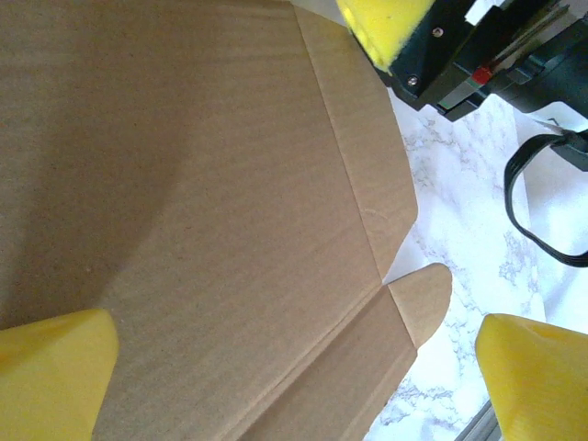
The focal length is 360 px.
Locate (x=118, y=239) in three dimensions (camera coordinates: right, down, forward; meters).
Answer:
(-0.053, 0.006, 0.109)

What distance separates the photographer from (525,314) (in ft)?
1.407

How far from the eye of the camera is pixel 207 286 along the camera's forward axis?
12.7 centimetres

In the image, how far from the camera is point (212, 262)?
13.0 centimetres

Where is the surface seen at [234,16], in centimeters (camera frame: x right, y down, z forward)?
(-2.5, -8.7, 15.3)

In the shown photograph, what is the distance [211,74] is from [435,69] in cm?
10.9

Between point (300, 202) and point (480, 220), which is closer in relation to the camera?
point (300, 202)

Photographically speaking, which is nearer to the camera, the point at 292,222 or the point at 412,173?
the point at 292,222

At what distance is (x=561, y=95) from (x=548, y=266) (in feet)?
1.739

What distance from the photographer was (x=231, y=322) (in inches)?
5.22

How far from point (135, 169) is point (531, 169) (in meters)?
0.610

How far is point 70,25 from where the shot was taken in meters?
0.107

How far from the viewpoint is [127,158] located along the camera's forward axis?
113 millimetres

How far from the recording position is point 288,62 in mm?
172

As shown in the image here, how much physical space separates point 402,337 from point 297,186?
115mm

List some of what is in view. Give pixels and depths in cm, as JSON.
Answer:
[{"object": "panel", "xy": [210, 202], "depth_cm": 13.3}]

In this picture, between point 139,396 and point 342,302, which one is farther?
point 342,302

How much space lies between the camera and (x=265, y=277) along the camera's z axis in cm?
14.6
